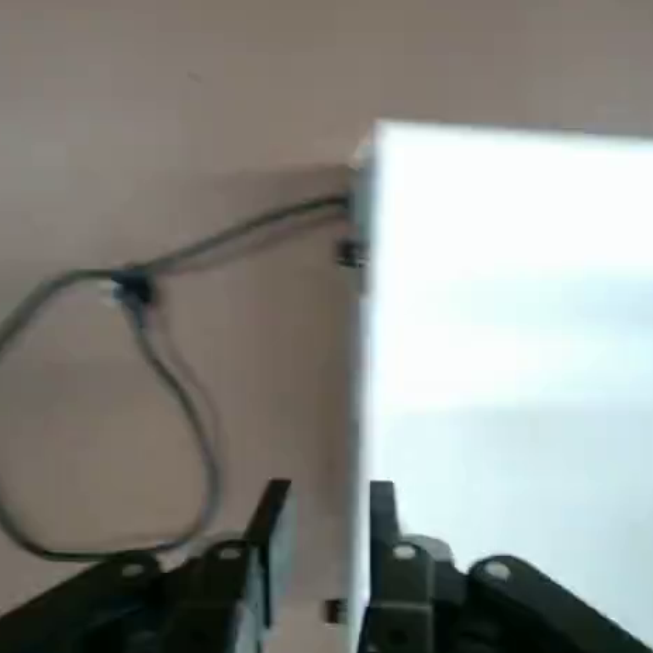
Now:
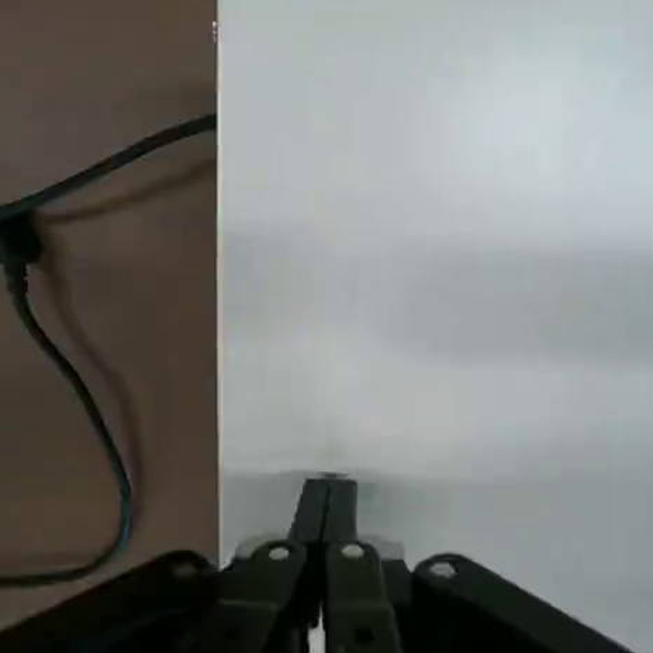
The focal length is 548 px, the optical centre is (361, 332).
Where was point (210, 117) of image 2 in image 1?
[297, 207]
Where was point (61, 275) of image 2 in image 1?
[167, 314]
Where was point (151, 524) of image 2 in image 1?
[226, 505]
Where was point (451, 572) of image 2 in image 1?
on the gripper
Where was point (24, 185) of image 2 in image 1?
[143, 247]
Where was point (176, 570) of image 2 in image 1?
on the gripper
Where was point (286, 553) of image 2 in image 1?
on the gripper
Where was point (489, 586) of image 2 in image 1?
on the gripper
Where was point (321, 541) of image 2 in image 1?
on the gripper
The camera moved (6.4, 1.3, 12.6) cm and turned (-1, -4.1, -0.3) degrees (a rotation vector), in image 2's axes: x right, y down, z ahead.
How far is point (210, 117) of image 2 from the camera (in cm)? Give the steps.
Match in image 1: (297, 207)
Lens distortion: small
Without the rotation = (297, 207) rotated by (1, 4.1, 0.3) degrees = (337, 197)
Shift in x = 337 - 210 = 127 px
Pixels from centre = 337 - 361 = -24 px
Depth = (focal length * move right - pixels from centre * move ahead) / shift = (548 * 6.4 - (-24) * 12.6) / 127 = (3507.2 - (-302.4)) / 127 = 3809.6 / 127 = 30.0 cm
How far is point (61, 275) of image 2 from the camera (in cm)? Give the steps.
Match in image 1: (167, 314)
Lens distortion: small
Without the rotation = (167, 314) rotated by (1, 4.1, 0.3) degrees = (210, 304)
Shift in x = 210 - 61 = 149 px
Pixels from centre = 210 - 361 = -151 px
Depth = (focal length * move right - pixels from centre * move ahead) / shift = (548 * 6.4 - (-151) * 12.6) / 149 = (3507.2 - (-1902.6)) / 149 = 5409.8 / 149 = 36.3 cm
